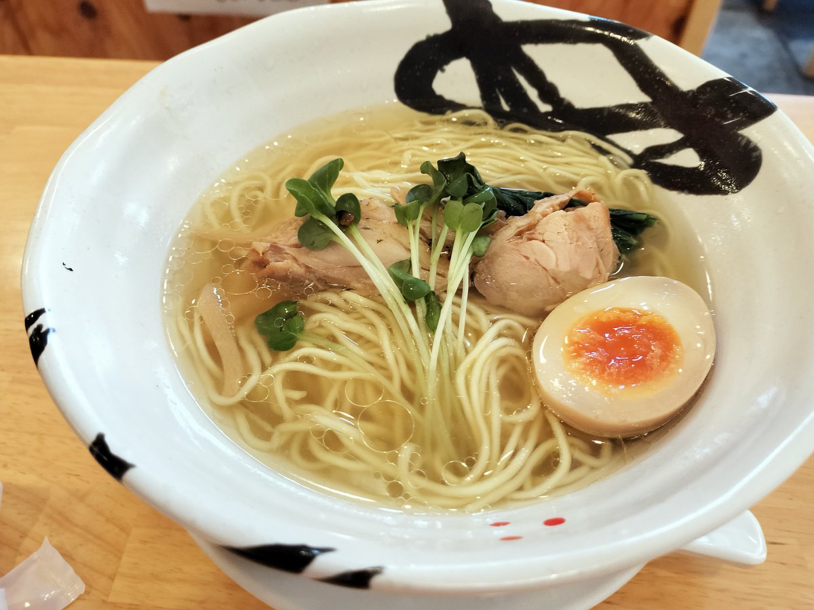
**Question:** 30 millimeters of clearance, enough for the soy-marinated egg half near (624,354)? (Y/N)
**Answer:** N.

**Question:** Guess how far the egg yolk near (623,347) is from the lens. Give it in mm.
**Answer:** About 226 millimeters.

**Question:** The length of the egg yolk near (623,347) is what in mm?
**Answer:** About 33 millimeters.

